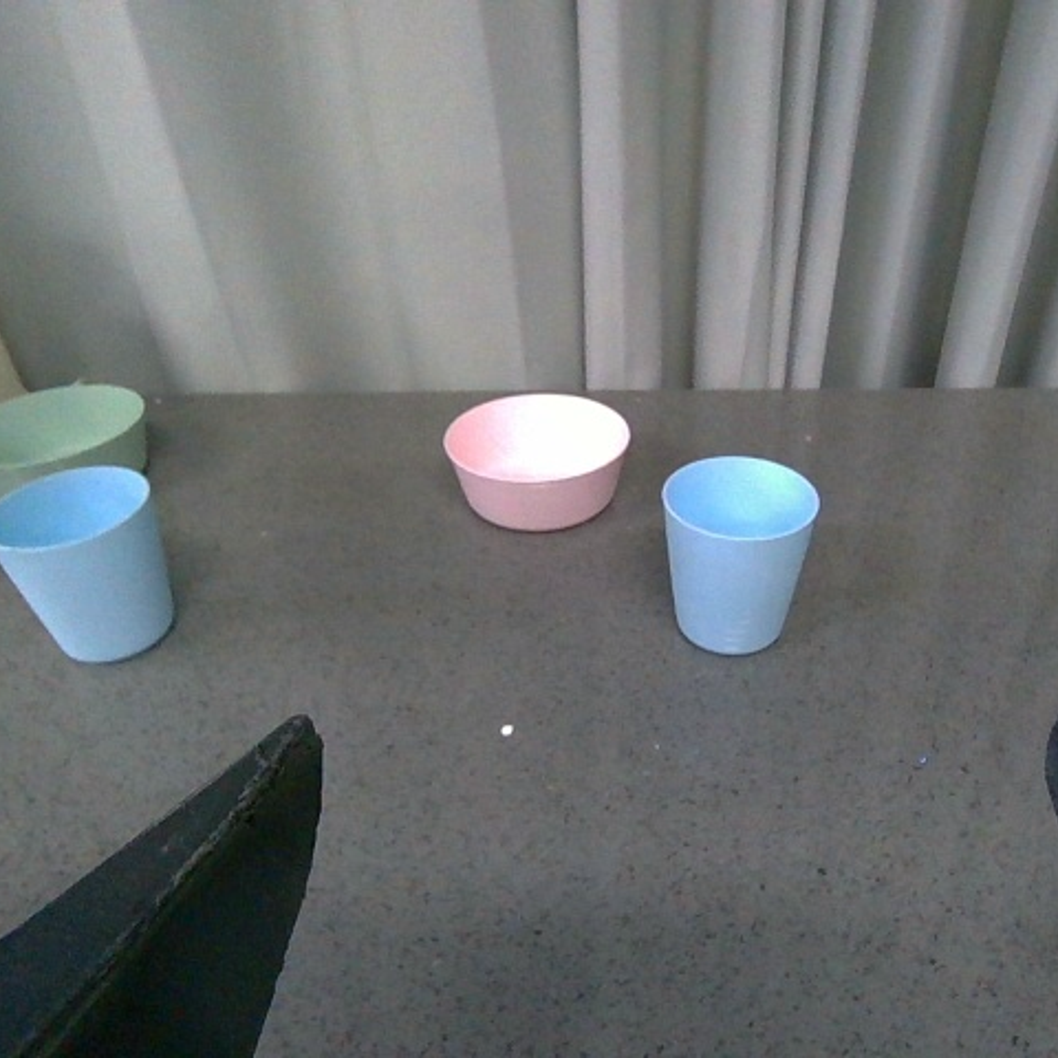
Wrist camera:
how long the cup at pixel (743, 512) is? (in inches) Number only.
4.1
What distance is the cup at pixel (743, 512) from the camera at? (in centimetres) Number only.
47.5
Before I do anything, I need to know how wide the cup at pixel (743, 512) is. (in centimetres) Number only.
6.6
